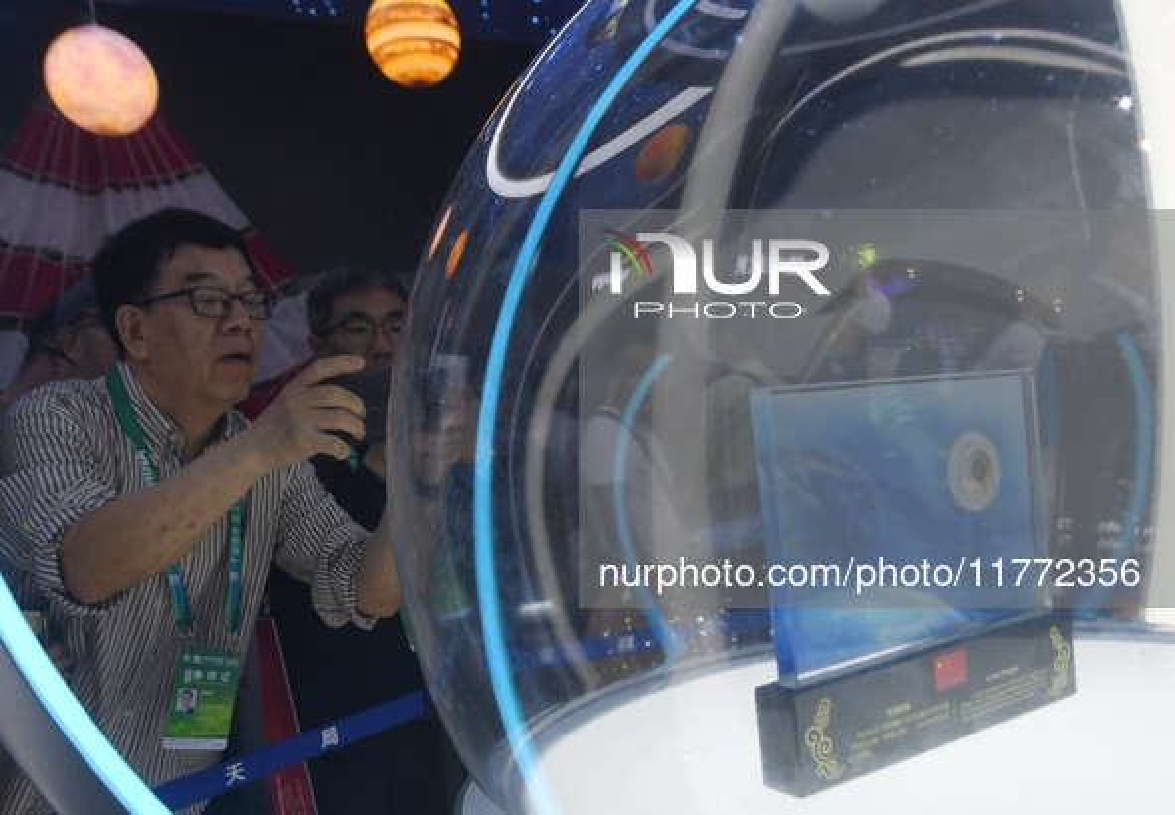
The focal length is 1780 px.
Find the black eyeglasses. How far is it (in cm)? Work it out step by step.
Position in the image: (219, 301)
Edge pixels: (136, 303), (273, 305)
Apparent span = √((273 − 136)² + (305 − 303)²) = 137 px
Physical span ≈ 18.0 cm
Distance = focal length × physical span ÷ apparent span = 1780 × 18.0 ÷ 137 = 233.9 cm
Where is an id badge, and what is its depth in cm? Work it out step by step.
Position in the image: (201, 698)
Edge pixels: (189, 748), (213, 649)
Apparent span = √((213 − 189)² + (748 − 649)²) = 102 px
Physical span ≈ 12.7 cm
Distance = focal length × physical span ÷ apparent span = 1780 × 12.7 ÷ 102 = 221.6 cm
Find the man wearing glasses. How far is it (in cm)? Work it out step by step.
Position in the image: (356, 652)
Edge pixels: (344, 267), (368, 812)
Apparent span = √((368 − 344)² + (812 − 267)²) = 546 px
Physical span ≈ 83.0 cm
Distance = focal length × physical span ÷ apparent span = 1780 × 83.0 ÷ 546 = 270.6 cm
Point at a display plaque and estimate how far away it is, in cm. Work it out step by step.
Position in the image: (903, 571)
Edge pixels: (879, 766), (923, 380)
Apparent span = √((923 − 879)² + (766 − 380)²) = 388 px
Physical span ≈ 31.6 cm
Distance = focal length × physical span ÷ apparent span = 1780 × 31.6 ÷ 388 = 145.0 cm
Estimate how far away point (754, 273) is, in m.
1.440
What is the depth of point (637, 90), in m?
1.503
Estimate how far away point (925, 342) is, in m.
1.455
